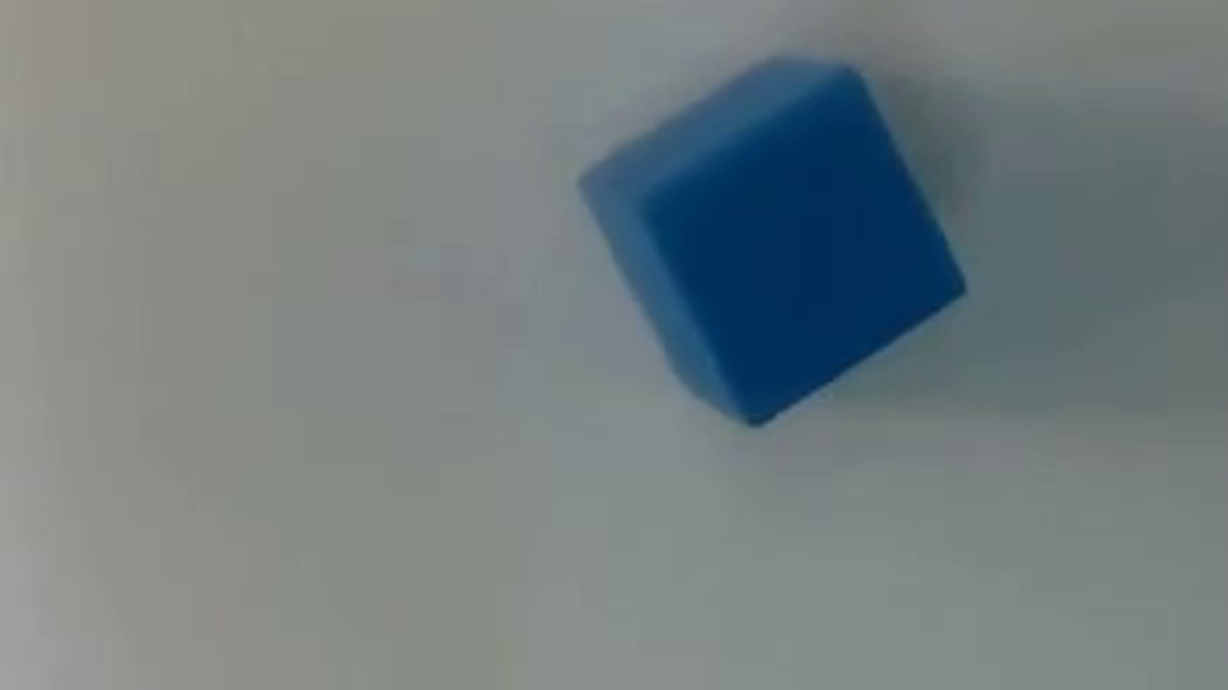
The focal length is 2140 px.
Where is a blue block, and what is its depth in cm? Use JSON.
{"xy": [771, 243], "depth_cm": 23.7}
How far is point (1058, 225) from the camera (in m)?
0.276
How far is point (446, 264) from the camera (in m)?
0.252
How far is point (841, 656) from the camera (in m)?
0.279
